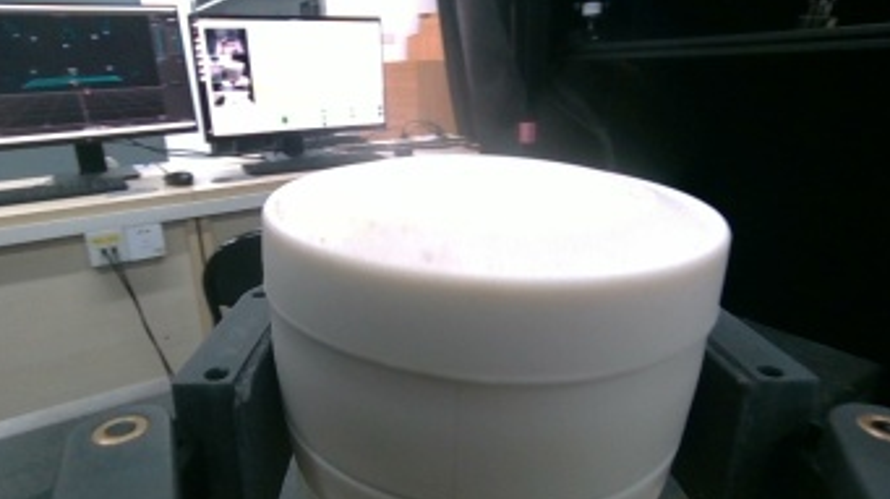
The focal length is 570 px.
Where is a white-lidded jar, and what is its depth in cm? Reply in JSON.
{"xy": [494, 359], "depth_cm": 5.7}
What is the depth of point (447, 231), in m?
0.067
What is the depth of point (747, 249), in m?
1.310
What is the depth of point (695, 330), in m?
0.066
